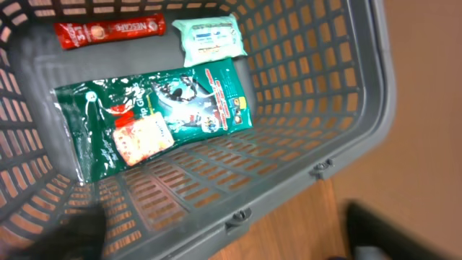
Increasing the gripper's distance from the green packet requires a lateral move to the right.
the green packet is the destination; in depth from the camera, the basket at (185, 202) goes farther
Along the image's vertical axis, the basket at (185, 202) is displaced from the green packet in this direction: down.
